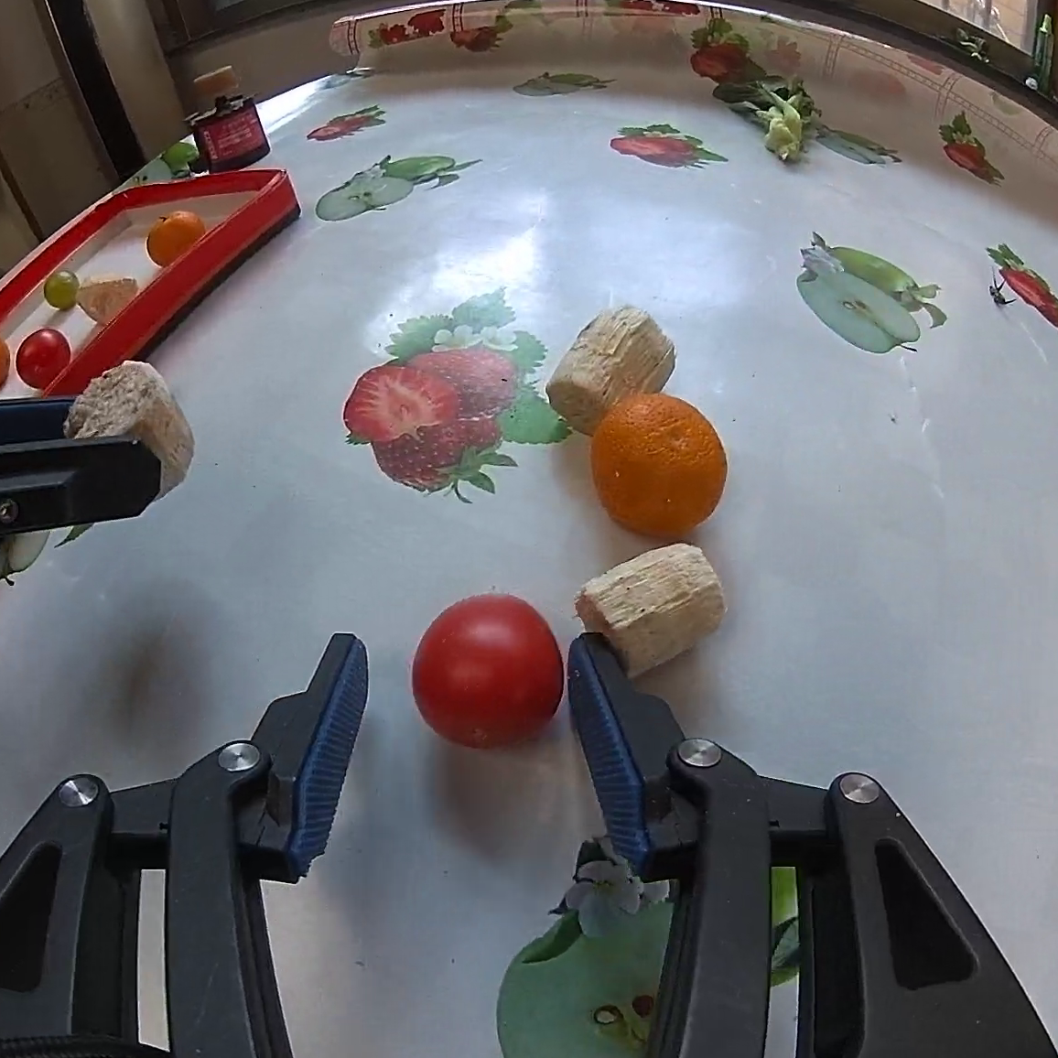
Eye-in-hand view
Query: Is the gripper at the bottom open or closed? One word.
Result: open
Query: Ignore everything else; how wide is the red tomato @ column 487, row 668, in metres?
Result: 0.030 m.
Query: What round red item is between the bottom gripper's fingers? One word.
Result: tomato
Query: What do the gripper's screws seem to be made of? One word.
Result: metal
Query: From the camera, how far is the red tomato @ column 487, row 668, in metres?
Result: 0.102 m.
